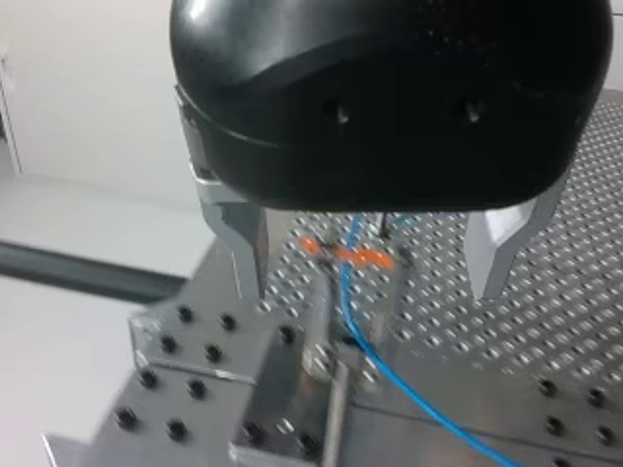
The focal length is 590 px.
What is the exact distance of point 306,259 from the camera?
47.4 centimetres

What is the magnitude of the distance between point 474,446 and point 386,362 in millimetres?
77

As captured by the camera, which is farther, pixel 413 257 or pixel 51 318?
pixel 51 318

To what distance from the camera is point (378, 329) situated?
0.411 m

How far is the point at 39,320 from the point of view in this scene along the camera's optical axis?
1.372 m

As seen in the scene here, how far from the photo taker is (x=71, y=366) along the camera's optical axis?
1.268m

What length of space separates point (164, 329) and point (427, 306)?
0.189 meters

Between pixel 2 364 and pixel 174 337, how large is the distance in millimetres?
1059

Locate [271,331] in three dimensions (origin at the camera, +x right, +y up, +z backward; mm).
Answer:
(-27, -66, -397)

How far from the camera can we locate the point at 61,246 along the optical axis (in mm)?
1579

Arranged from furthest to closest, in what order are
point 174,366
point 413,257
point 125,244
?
point 125,244
point 413,257
point 174,366

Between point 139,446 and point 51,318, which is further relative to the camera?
point 51,318

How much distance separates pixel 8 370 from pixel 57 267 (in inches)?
35.90

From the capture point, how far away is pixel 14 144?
177.6cm

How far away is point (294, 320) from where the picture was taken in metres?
0.411

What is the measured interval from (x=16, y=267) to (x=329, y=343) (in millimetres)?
274

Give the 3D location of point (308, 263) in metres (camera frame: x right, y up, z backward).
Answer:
(-0.002, -0.024, -0.470)

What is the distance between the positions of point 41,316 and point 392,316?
118.5 cm

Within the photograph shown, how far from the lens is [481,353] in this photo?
40.0 cm

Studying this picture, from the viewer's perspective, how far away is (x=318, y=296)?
43.5cm

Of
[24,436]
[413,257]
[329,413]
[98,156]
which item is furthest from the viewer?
[98,156]

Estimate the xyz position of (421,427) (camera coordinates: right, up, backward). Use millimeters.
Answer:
(64, -114, -343)

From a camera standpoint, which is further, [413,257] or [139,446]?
[413,257]
